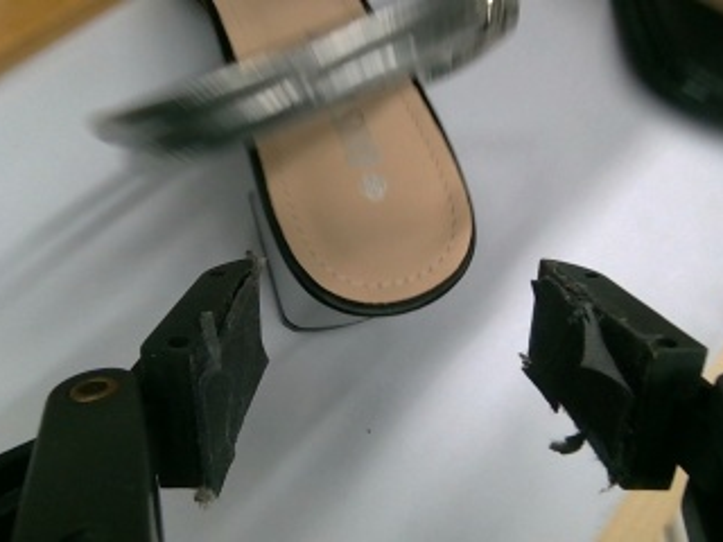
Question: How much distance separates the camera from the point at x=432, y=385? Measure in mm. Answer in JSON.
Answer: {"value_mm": 161}

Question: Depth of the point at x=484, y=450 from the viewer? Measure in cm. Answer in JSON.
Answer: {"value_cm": 15.9}

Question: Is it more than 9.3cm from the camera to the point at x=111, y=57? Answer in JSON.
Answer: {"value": true}

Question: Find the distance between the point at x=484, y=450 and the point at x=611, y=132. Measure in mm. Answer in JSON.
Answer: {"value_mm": 136}

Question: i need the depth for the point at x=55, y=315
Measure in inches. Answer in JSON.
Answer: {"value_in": 5.8}

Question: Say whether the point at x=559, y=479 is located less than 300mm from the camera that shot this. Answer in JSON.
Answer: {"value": true}

